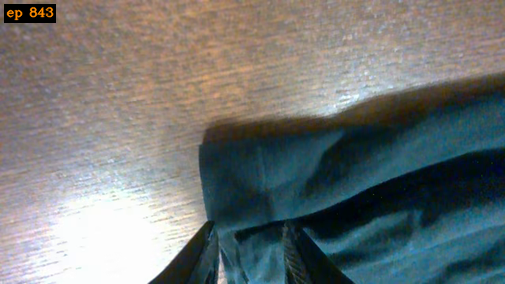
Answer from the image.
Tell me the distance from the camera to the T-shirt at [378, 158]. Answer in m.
0.102
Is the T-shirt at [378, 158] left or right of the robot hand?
right
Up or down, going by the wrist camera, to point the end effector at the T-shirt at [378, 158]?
up
